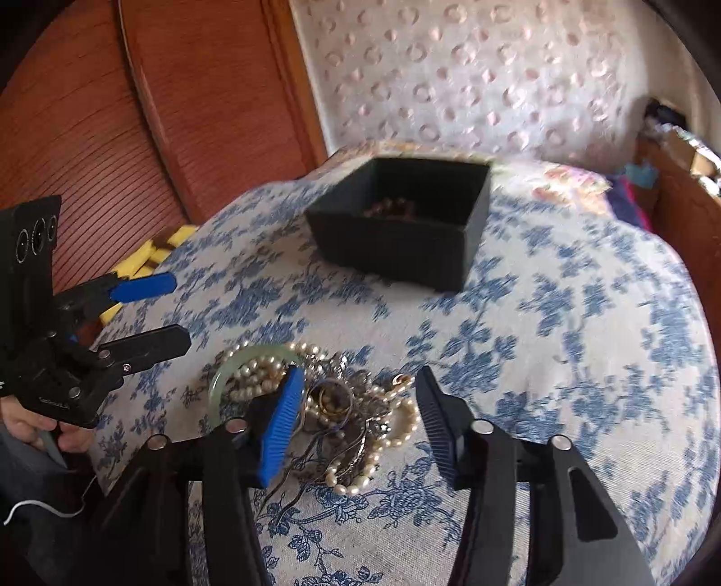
the surface at column 370, row 449 → the wooden headboard at pixel column 158, row 112 length - 41.0 inches
proximity winner the surface at column 590, row 294 vs the wooden headboard at pixel column 158, row 112 - the surface at column 590, row 294
sensor-to-surface at column 337, row 518 distance - 4.3 inches
camera depth of the surface at column 262, row 337 - 8.1 inches
lens-to-surface at column 330, row 276 distance - 9.3 inches
closest between the surface at column 370, row 254 and the surface at column 390, row 145 - the surface at column 370, row 254
depth to the surface at column 370, row 449 - 5.1 inches
